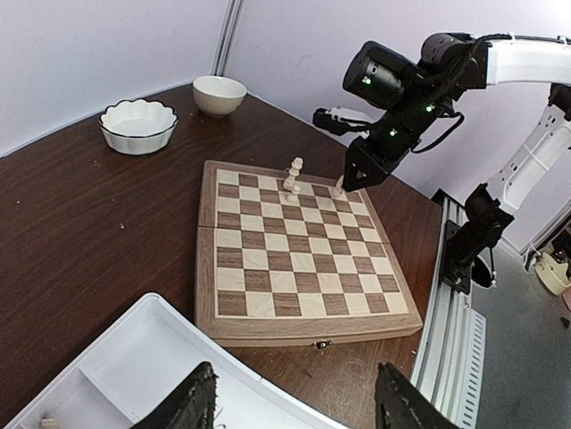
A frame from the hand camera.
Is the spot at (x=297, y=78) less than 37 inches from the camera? yep
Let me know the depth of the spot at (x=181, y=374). 10 inches
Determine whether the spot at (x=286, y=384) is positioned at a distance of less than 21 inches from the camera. yep
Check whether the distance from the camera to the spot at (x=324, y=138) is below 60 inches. yep
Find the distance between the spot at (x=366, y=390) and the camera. 12 inches
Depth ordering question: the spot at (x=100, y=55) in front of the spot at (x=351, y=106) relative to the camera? yep
